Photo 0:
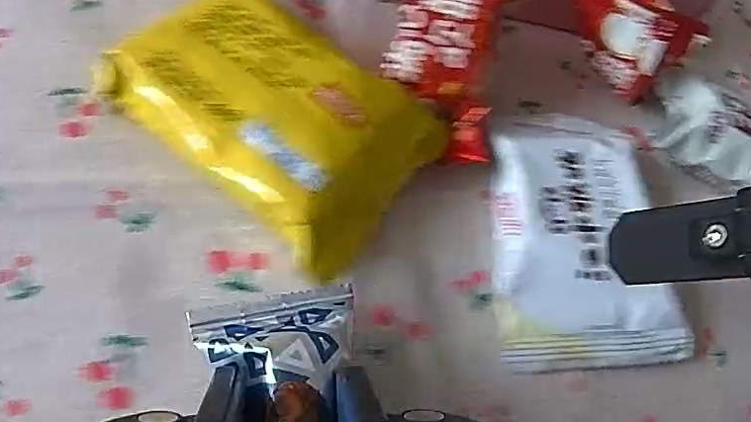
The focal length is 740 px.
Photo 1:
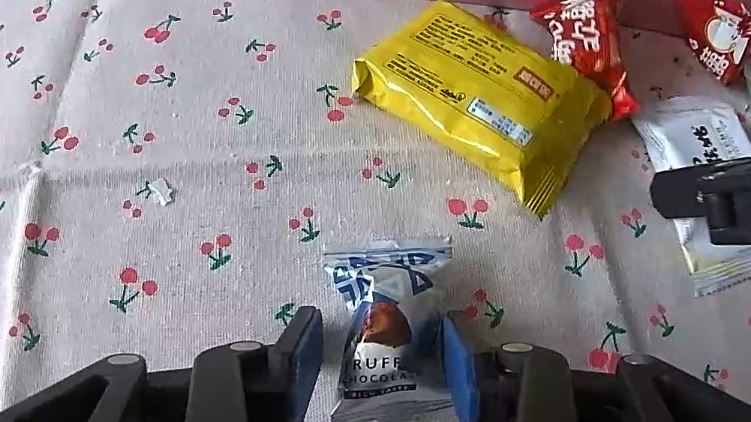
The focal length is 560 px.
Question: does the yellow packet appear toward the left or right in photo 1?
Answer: right

